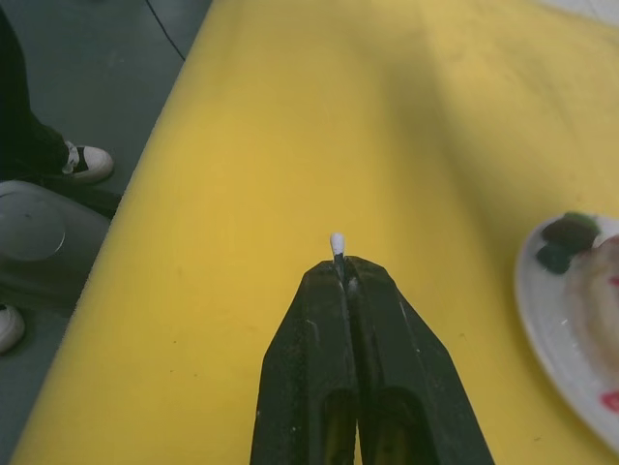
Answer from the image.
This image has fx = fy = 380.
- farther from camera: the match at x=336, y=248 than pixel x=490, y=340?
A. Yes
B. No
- B
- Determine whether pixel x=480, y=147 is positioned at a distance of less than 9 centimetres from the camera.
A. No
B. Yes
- A
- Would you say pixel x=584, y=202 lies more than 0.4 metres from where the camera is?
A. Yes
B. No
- B
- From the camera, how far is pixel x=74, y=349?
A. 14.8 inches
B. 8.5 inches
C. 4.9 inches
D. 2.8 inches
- C
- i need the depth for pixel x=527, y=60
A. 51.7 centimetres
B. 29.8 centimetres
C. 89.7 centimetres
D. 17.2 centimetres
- B
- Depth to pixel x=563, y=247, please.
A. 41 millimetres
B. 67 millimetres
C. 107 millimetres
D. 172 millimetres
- D
